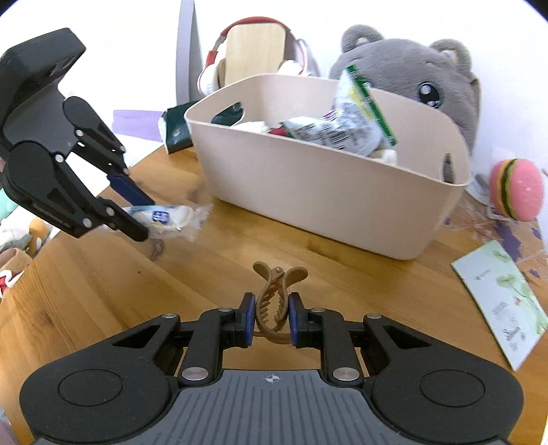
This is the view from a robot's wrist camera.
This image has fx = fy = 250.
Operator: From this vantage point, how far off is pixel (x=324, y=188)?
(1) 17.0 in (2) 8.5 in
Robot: 2
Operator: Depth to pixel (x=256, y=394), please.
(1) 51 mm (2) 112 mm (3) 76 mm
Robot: 1
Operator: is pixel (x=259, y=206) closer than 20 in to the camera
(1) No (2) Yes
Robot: 2
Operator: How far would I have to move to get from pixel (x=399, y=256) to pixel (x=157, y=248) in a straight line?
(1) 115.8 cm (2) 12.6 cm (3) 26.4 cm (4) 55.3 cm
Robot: 3
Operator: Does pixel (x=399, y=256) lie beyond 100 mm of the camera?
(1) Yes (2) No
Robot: 1
